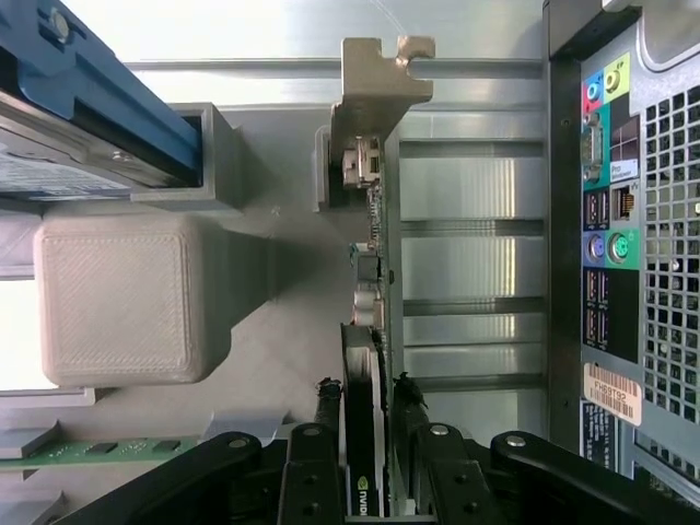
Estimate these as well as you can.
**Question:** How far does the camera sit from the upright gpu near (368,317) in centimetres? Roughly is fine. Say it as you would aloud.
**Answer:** fourteen centimetres

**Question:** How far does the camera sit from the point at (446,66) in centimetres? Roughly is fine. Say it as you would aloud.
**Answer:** twenty-one centimetres

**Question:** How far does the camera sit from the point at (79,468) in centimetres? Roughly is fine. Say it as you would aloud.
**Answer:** twenty-one centimetres

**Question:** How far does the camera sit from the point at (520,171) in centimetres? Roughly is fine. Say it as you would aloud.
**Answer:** twenty-two centimetres

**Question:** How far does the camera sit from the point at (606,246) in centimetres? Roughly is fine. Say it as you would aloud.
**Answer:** eighteen centimetres

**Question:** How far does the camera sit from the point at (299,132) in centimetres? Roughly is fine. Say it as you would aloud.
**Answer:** twenty-one centimetres

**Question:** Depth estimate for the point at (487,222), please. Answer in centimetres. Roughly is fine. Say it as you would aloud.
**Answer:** twenty-two centimetres

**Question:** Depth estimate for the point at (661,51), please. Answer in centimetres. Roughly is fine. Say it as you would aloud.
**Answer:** fifteen centimetres

